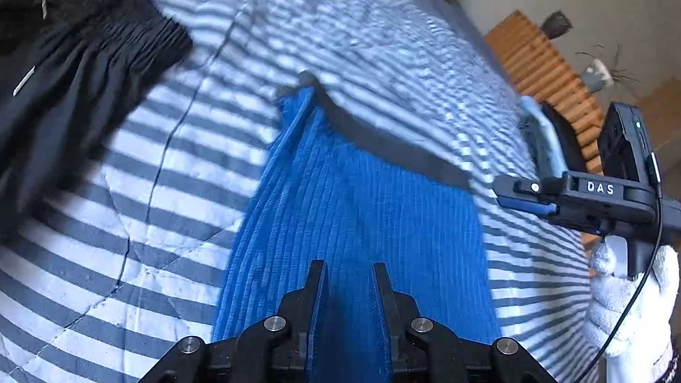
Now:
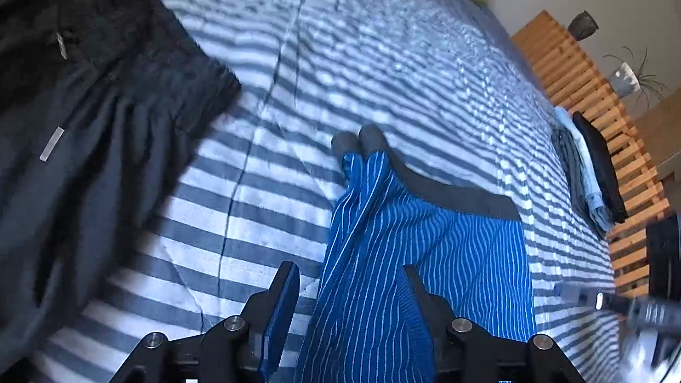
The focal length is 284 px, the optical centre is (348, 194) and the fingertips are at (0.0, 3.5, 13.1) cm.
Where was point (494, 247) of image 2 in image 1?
[445, 212]
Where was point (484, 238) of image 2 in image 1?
[434, 201]
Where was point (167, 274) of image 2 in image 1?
[102, 200]
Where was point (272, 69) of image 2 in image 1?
[225, 30]
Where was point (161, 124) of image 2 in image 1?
[118, 66]
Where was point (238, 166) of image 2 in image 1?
[182, 108]
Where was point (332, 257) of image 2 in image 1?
[261, 190]
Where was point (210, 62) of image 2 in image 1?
[167, 20]
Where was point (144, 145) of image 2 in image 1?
[100, 83]
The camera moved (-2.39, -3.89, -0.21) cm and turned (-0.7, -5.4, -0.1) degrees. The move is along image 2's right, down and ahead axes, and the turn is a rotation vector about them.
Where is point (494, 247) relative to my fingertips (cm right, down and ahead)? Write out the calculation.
Same point in image 1: (445, 212)
Lens distortion: too large to triangulate
Estimated depth: about 21.6 cm
Right of the camera: about 12.4 cm
Down from the camera: about 4.4 cm
From the fingertips = (right, down, depth) - fingertips = (12.4, 4.4, 21.6) - (0.0, 3.5, 13.1) = (12.4, 0.9, 8.5) cm
Is that point where the fingertips would close? no
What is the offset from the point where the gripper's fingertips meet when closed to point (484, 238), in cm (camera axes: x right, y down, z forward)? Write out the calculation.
Same point in image 1: (434, 201)
Lens distortion: too large to triangulate
Estimated depth: about 21.7 cm
Right of the camera: about 11.4 cm
Down from the camera: about 3.7 cm
From the fingertips = (right, down, depth) - fingertips = (11.4, 3.7, 21.7) - (0.0, 3.5, 13.1) = (11.4, 0.2, 8.6) cm
Is that point where the fingertips would close? no
